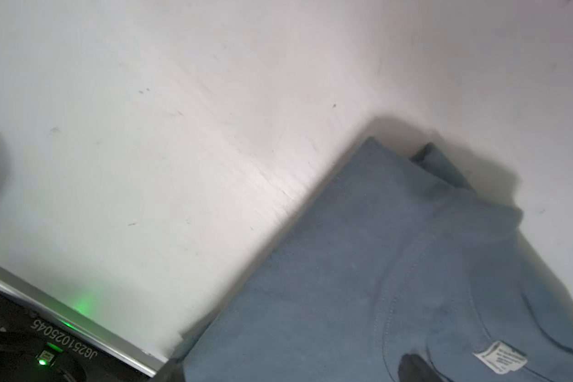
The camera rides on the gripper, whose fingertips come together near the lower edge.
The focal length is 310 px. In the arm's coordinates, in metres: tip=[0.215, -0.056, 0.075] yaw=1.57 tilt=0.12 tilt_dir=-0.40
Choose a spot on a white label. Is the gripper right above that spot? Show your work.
White label: pixel (500, 357)
Where the gripper would land: (302, 239)
Gap right in the picture ≈ 0.110 m
Gap up in the picture ≈ -0.071 m
Picture right, in the arm's axes = (cos(yaw), sin(yaw)) = (cos(1.57), sin(1.57)) = (0.001, 1.000)
Picture up, in the arm's axes = (-sin(yaw), cos(yaw)) = (-1.000, 0.001)
Move = gap right × picture right + gap up × picture up = 0.110 × (0.001, 1.000) + (-0.071) × (-1.000, 0.001) = (0.071, 0.110) m
Goal = tip + move = (0.215, -0.056) + (0.071, 0.110) = (0.286, 0.054) m
Length of the move = √(0.071² + 0.110²) = 0.131 m
Lined up (within 0.02 m)? 0.131 ≥ 0.02, so no
